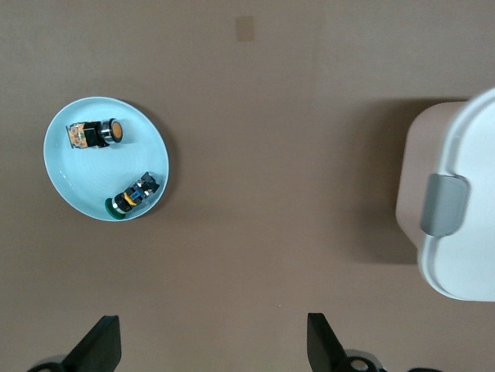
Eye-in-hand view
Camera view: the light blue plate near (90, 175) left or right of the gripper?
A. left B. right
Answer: A. left
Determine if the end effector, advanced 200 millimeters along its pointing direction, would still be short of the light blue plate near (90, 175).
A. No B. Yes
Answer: B. Yes
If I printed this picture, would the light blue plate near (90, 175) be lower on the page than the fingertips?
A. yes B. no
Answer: B. no
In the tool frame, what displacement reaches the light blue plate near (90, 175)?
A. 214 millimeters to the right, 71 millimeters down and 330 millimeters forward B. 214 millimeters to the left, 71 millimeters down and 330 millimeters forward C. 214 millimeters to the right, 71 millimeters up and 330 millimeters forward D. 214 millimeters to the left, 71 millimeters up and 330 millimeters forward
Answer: D. 214 millimeters to the left, 71 millimeters up and 330 millimeters forward
